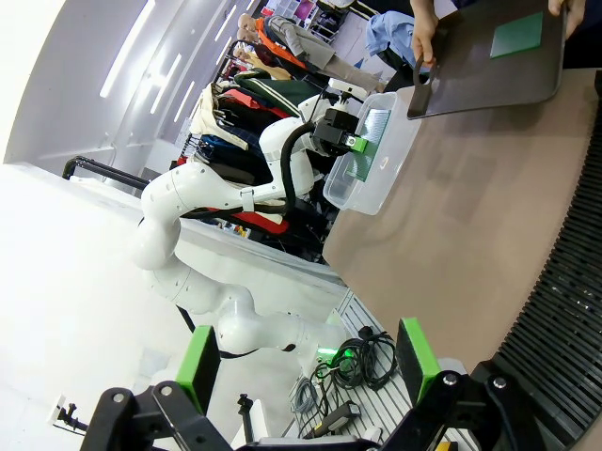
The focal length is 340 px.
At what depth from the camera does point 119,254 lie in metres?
1.81

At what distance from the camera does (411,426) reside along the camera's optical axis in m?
0.09

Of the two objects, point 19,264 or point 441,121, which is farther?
point 19,264

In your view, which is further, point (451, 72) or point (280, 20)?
point (280, 20)

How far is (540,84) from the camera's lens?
377mm

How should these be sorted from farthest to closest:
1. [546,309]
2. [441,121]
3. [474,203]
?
[441,121], [474,203], [546,309]

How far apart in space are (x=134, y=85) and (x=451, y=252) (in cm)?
414.0

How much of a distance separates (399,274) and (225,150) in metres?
1.53

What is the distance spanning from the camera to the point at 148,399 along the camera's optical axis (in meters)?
0.11

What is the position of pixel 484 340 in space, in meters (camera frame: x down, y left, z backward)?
(0.160, -0.273, -0.437)

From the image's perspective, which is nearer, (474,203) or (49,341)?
(474,203)

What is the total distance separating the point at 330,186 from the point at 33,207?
72.34 inches

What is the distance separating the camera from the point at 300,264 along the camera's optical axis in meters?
2.41

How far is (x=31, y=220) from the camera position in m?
1.62

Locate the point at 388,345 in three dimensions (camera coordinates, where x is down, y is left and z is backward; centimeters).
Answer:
(29.7, -22.9, -84.8)

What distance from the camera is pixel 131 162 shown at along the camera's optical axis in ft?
16.03

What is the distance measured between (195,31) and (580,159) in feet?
19.27

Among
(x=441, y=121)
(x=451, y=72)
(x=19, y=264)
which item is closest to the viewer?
(x=451, y=72)

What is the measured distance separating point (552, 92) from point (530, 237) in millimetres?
215

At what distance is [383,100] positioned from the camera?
854mm

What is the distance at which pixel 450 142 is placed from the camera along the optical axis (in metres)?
0.68

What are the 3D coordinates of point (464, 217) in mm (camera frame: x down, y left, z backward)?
(-29, -297, -571)

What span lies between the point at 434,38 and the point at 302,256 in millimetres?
2118
